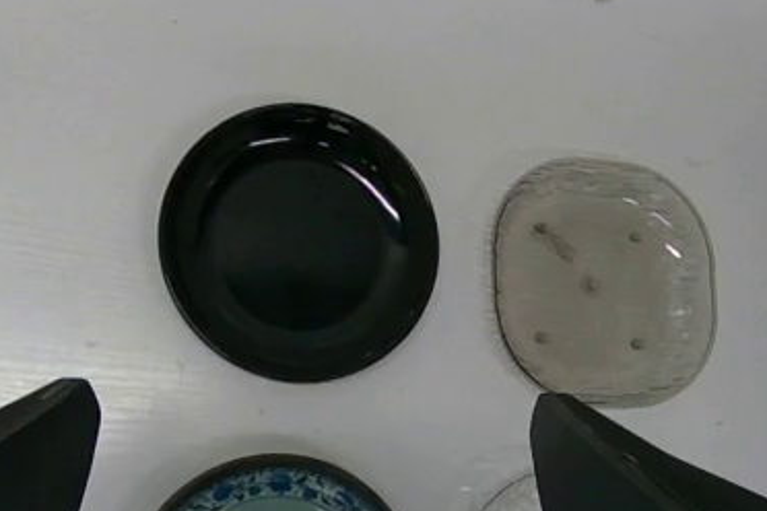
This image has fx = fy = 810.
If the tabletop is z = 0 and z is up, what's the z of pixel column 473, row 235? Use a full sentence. Pixel column 473, row 235 is 0 cm above the tabletop.
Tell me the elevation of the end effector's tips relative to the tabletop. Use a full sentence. To bring its tips level with the tabletop, the hand must descend 28 cm.
